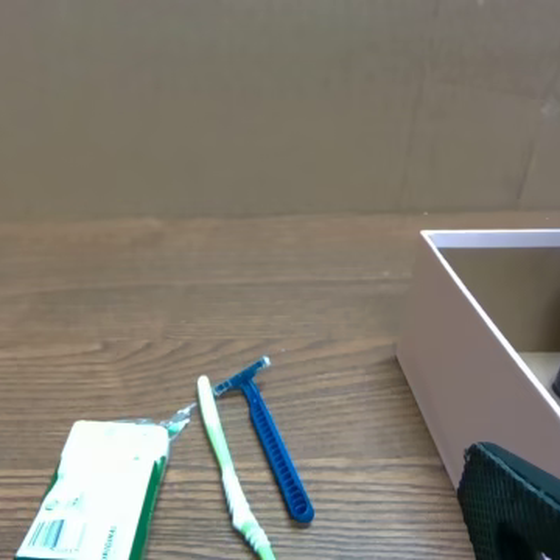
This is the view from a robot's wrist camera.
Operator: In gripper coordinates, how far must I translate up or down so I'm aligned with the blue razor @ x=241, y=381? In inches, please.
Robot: down: 5.6 in
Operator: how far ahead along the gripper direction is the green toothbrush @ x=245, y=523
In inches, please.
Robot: 4.1 in
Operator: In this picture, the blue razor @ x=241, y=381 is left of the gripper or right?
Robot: right
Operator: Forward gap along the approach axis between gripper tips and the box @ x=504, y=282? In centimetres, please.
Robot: 24.0 cm
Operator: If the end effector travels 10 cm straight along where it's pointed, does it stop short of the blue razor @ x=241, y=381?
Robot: yep
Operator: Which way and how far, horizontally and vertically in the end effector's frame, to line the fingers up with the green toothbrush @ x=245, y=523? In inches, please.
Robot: right: 0.6 in / down: 5.9 in
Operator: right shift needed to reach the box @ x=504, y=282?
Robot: yep
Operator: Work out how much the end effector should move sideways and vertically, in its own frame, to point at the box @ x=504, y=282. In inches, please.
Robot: right: 7.8 in / down: 3.1 in
